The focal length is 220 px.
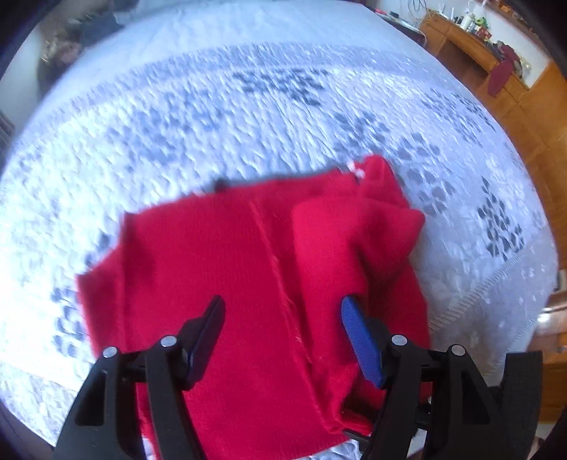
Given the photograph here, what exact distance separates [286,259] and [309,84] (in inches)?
13.33

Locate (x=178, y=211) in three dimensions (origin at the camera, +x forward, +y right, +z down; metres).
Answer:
(0.203, -0.106, -0.030)

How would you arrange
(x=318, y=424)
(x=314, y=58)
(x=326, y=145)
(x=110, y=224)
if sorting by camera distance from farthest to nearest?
(x=314, y=58), (x=326, y=145), (x=110, y=224), (x=318, y=424)

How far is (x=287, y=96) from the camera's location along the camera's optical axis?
30.4 cm

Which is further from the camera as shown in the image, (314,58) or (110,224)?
(314,58)

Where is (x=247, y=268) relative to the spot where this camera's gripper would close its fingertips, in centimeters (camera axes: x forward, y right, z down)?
(5.2, -3.0, -1.1)

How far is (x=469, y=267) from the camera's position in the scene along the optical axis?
0.211 metres

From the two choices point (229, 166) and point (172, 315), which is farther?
point (229, 166)

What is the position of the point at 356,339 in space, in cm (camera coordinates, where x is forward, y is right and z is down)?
(8.9, 3.4, 4.6)

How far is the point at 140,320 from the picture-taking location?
0.502ft

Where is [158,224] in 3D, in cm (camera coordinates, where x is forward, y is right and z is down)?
(19.3, -12.6, -1.6)

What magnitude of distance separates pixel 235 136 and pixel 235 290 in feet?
0.672

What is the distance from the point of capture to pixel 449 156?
0.907 ft

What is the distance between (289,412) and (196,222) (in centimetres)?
19.6

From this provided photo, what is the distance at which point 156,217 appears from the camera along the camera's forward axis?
0.195 meters

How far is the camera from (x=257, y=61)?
34.2 cm

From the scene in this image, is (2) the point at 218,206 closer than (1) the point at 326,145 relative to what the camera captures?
Yes

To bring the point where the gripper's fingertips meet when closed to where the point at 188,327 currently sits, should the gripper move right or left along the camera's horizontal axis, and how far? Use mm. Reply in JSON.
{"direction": "left", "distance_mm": 42}

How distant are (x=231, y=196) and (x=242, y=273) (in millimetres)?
85

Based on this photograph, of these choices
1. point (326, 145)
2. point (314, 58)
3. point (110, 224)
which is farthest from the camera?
point (314, 58)

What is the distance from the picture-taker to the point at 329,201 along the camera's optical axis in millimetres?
175

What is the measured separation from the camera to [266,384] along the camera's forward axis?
148 mm

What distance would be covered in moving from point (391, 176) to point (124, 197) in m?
0.312

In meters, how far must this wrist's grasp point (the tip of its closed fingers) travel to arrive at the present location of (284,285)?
0.044

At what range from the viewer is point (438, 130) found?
0.976ft

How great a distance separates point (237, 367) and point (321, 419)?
0.085m

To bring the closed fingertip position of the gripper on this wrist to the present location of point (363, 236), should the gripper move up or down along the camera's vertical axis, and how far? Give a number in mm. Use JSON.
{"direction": "up", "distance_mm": 37}
